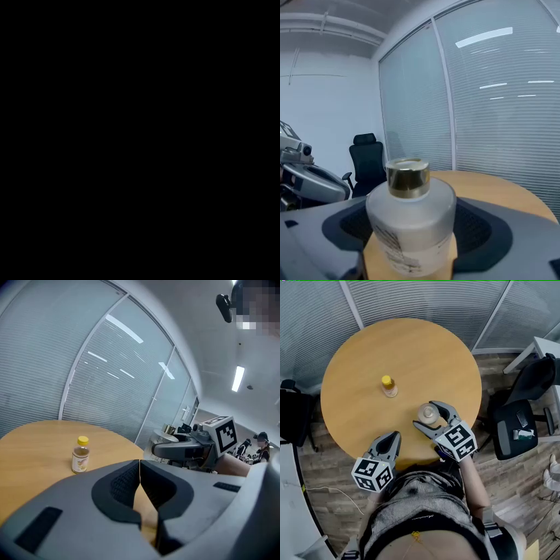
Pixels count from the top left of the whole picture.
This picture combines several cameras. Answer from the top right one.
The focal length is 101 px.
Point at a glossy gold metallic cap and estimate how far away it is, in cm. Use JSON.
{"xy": [407, 176], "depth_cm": 5.9}
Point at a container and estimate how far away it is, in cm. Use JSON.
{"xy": [410, 231], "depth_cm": 4.8}
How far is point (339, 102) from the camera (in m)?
1.279
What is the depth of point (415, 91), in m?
1.029
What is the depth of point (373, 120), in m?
1.653
